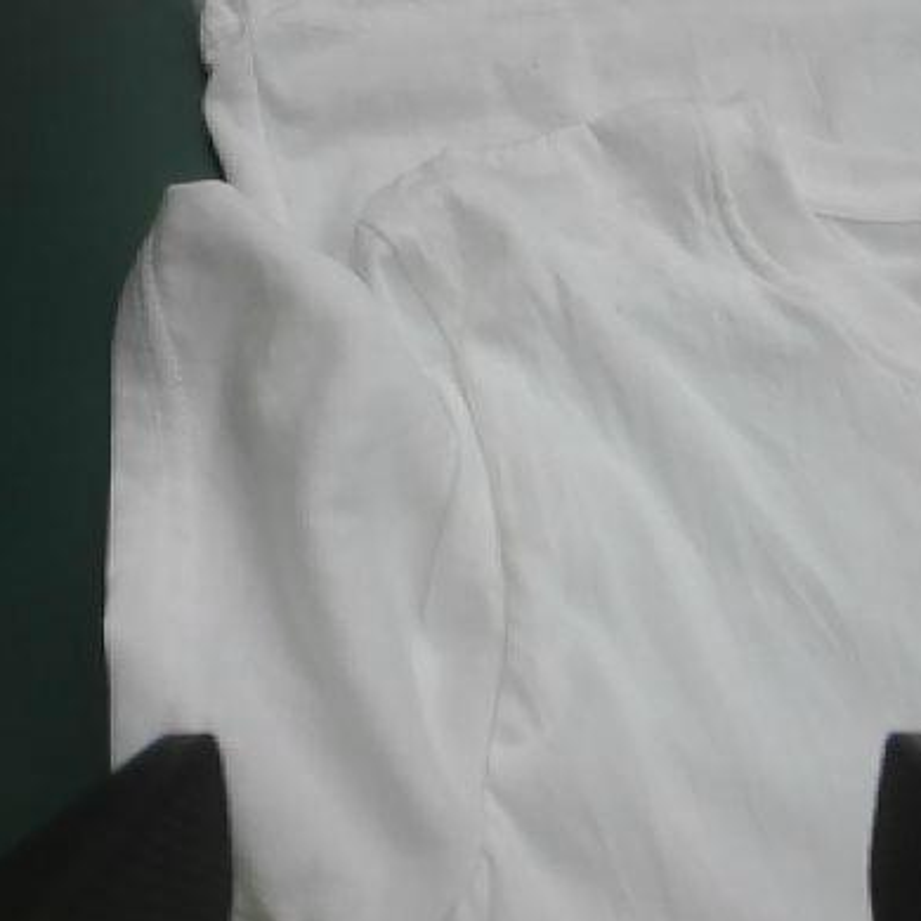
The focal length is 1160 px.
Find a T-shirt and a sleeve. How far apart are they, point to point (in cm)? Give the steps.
T-shirt: pixel (709, 447), depth ≈ 31.2 cm
Sleeve: pixel (305, 577), depth ≈ 27.1 cm
Offset in the image plane ≈ 10.4 cm
Depth offset = 31.2 − 27.1 = 4.1 cm
Total distance = √(offset in the image plane² + depth offset²) = √(10.4² + 4.1²) = 11.2 cm
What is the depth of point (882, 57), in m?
0.389
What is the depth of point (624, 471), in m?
0.305
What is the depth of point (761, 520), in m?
0.308
